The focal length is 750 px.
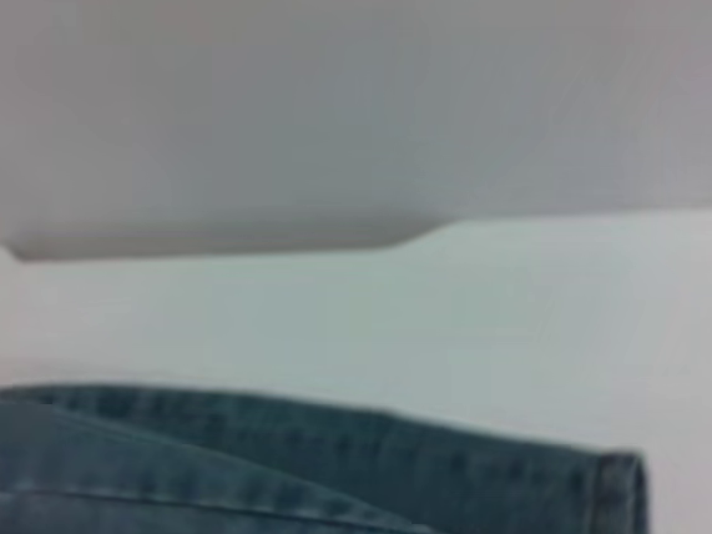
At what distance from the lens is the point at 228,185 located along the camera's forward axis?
1.714 ft

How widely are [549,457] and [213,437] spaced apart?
184mm

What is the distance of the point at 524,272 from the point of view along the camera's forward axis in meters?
0.453

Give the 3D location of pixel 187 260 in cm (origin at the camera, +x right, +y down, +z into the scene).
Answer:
(-12.5, -0.5, 56.7)

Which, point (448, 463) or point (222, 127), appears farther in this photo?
point (222, 127)

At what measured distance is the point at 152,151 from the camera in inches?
20.12

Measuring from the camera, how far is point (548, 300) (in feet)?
1.418

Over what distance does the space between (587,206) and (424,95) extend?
12.7 cm

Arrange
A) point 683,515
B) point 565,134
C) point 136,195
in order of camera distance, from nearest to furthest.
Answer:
1. point 683,515
2. point 565,134
3. point 136,195

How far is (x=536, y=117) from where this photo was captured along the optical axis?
41.6 cm

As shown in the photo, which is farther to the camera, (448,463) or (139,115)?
(139,115)

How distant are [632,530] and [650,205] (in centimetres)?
20.6

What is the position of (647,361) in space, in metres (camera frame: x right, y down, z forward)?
(0.149, 0.048, 0.383)

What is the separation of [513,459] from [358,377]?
0.106 metres

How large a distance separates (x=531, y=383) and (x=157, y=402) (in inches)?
8.62

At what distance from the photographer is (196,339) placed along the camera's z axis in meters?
0.497

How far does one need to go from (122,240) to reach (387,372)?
0.281 metres

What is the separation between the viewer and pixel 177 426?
17.26 inches

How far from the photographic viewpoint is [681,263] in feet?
1.385

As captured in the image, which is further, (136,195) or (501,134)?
(136,195)

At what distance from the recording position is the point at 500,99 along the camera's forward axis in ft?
1.348

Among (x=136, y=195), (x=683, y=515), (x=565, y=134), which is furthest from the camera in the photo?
(x=136, y=195)

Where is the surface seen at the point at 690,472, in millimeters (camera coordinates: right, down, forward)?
(149, 91, 335)
